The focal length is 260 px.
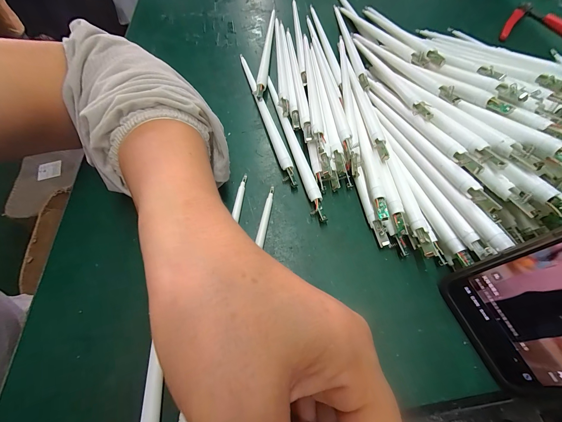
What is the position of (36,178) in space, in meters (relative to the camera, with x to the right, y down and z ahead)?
(-0.963, -0.126, 1.011)

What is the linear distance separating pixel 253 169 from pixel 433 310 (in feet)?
0.620

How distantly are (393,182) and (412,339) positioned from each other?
0.121 meters

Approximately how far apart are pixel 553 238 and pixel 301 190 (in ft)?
0.534

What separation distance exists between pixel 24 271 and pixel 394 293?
779mm

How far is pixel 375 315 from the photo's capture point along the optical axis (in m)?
0.189

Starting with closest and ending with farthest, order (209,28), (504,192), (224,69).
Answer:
1. (504,192)
2. (224,69)
3. (209,28)

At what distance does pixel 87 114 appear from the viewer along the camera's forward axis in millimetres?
152

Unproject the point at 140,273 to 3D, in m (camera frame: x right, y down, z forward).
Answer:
(-0.109, 0.049, 0.199)

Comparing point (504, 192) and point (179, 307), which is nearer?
point (179, 307)

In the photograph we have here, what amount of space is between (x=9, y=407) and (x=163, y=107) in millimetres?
205

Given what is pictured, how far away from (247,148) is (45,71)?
0.509 ft

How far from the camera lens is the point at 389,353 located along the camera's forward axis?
0.176 metres

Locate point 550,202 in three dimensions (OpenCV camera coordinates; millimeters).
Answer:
(170, -6, 161)

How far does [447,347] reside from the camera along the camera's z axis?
17.8cm

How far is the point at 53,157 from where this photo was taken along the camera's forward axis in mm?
1015

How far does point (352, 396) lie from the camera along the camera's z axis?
0.086 meters

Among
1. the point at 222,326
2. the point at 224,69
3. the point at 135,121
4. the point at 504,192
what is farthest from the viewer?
the point at 224,69

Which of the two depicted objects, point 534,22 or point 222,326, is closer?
point 222,326

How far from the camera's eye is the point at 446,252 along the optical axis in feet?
0.659

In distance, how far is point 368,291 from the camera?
0.644ft

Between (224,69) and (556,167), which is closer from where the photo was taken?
(556,167)

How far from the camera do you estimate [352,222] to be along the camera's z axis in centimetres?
22.3
